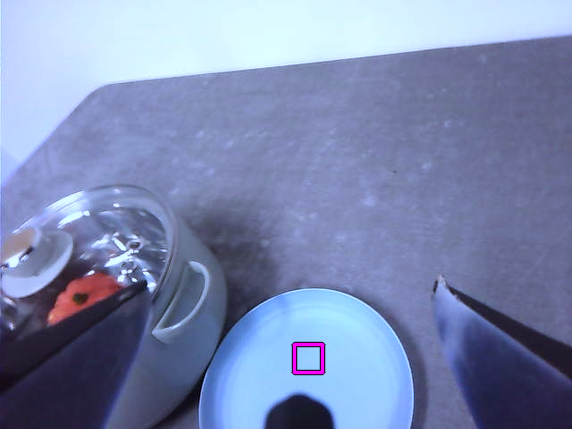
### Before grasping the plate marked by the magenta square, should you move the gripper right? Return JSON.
{"value": true}

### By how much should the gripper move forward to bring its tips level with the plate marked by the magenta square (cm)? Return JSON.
{"value_cm": 21.0}

